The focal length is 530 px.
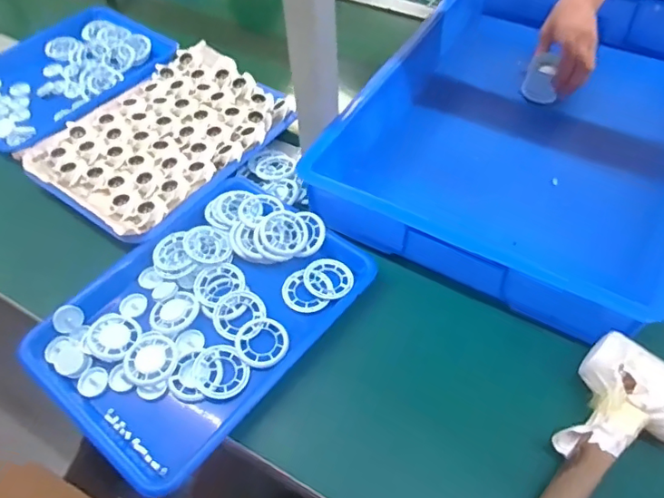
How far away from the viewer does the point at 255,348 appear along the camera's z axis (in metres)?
0.58

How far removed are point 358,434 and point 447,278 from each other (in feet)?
0.66

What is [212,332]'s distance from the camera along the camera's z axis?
593mm

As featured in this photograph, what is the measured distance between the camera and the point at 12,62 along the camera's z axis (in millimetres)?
941

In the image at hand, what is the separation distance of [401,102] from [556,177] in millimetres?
241

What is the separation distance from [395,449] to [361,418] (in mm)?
46

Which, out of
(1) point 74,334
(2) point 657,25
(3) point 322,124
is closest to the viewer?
(1) point 74,334

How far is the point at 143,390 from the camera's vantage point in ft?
1.83

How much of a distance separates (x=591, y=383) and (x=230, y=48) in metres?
1.58

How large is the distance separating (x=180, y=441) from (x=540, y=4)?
0.97 meters

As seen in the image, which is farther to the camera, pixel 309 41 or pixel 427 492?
pixel 309 41

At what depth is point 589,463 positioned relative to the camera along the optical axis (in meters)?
0.46

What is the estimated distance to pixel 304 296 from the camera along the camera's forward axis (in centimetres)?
61.9

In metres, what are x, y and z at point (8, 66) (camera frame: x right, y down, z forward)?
(-0.563, -0.317, 0.933)

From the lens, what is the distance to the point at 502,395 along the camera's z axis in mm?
552

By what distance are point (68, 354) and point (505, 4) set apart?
0.94 metres

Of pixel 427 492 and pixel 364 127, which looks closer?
pixel 427 492

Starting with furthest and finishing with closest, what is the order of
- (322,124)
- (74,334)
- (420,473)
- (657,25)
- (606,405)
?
1. (657,25)
2. (322,124)
3. (74,334)
4. (420,473)
5. (606,405)

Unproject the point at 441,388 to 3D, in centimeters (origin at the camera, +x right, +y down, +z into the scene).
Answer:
(11.8, 15.0, 57.0)

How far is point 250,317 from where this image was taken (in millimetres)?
606

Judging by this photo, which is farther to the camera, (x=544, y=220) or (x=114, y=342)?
(x=544, y=220)

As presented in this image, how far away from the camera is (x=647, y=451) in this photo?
0.51 meters

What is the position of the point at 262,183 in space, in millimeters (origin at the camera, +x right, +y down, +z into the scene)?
(-96, -90, 737)
